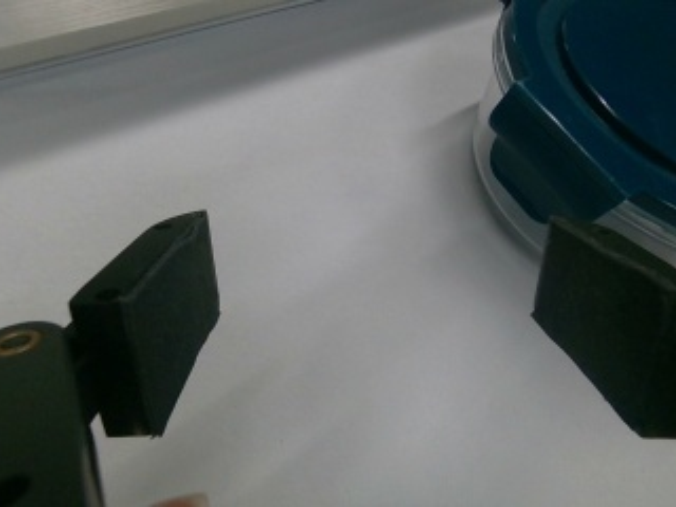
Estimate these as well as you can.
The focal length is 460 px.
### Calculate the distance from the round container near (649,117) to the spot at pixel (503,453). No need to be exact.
I get 12 centimetres.

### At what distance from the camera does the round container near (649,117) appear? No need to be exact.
The round container near (649,117) sits about 14 centimetres away.

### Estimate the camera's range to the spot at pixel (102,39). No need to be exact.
The depth is 20 centimetres.

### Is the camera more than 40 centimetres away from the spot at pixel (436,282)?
No

